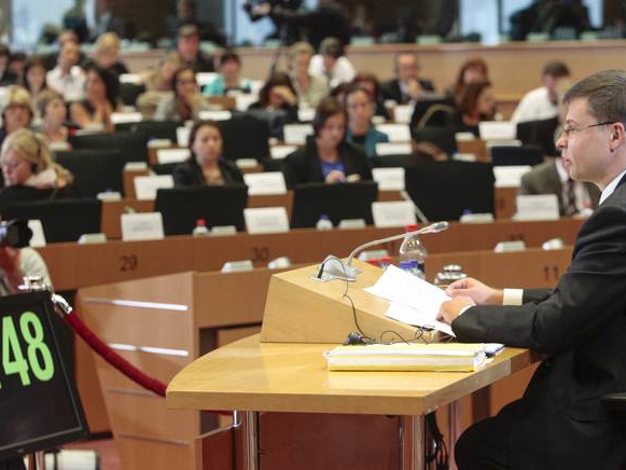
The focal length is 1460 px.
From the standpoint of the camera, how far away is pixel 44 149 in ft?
22.9

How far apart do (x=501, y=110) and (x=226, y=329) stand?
35.3 feet

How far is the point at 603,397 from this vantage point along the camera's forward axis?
305 centimetres

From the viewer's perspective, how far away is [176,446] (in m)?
5.16

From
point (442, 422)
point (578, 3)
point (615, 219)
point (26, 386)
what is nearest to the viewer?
point (615, 219)

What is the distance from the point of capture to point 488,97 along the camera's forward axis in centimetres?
1200

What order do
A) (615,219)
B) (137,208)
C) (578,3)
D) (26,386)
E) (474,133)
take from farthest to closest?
(578,3)
(474,133)
(137,208)
(26,386)
(615,219)

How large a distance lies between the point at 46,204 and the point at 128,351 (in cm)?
122

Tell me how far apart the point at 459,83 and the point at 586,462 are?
957 cm

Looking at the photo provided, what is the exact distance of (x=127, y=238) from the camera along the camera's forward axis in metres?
6.26

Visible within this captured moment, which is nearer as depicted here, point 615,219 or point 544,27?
point 615,219

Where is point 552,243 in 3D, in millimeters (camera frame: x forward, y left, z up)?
(6089, -1001, -34)

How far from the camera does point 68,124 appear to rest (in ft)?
35.3

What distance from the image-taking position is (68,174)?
722 cm

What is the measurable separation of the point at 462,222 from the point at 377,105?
20.4 feet

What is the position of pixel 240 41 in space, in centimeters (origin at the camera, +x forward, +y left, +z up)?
(1841, 91, 245)

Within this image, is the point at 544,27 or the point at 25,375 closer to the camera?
the point at 25,375

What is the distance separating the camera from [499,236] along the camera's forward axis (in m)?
6.75

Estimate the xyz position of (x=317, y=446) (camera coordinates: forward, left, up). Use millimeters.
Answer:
(3502, -10, -509)

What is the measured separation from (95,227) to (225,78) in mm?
7649

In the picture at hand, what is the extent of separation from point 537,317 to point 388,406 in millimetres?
536

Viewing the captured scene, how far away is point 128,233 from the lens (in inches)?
248

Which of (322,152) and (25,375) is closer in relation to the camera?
(25,375)
